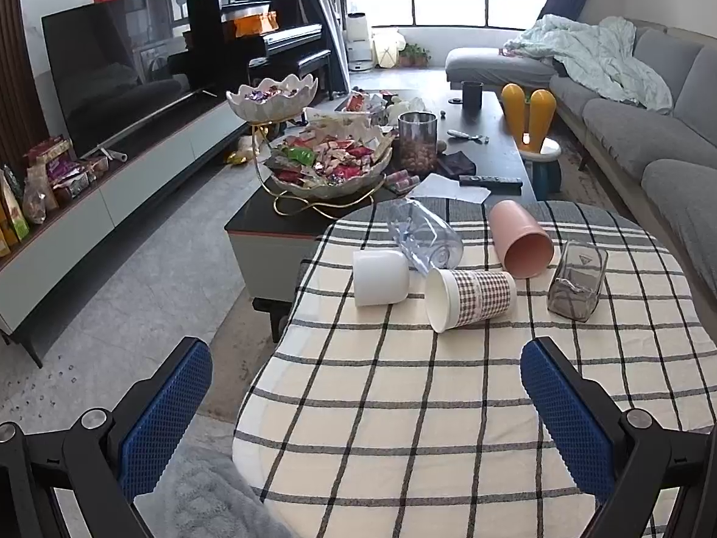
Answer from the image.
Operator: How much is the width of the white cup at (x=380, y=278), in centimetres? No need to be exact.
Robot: 7 centimetres, roughly.
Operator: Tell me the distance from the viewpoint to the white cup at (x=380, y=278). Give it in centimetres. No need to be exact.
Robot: Roughly 43 centimetres.
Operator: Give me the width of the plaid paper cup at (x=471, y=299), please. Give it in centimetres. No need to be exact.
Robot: It measures about 6 centimetres.
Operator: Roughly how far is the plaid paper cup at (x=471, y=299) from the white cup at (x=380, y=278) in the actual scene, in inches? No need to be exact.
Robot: My estimate is 4 inches.
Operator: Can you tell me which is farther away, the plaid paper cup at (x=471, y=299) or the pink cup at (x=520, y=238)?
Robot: The pink cup lies farther out.
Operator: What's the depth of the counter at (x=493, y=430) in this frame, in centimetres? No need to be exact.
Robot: Approximately 30 centimetres.
